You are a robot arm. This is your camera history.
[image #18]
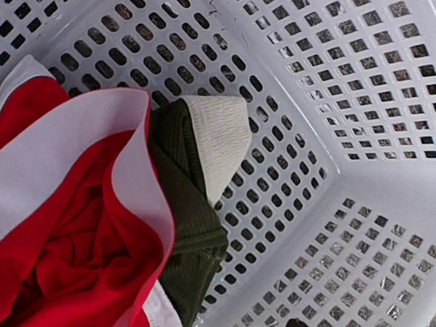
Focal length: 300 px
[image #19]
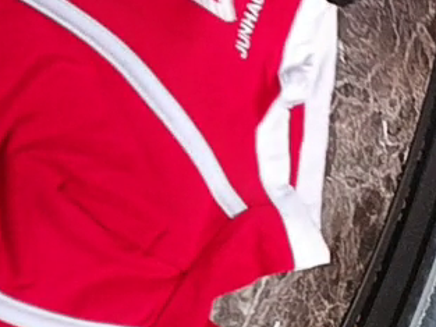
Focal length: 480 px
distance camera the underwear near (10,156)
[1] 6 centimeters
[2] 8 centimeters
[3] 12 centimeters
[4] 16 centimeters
4
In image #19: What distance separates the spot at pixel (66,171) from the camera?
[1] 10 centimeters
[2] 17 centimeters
2
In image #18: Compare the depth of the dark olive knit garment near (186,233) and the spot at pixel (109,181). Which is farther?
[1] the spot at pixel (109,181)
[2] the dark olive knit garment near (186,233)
2
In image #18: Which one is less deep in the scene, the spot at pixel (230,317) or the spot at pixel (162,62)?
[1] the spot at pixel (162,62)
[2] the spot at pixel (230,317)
1
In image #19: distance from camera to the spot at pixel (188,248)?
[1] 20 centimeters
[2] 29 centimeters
1
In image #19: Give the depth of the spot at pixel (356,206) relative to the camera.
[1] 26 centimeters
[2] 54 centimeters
1
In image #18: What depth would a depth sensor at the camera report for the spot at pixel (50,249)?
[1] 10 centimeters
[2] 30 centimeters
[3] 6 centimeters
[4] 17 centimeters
1
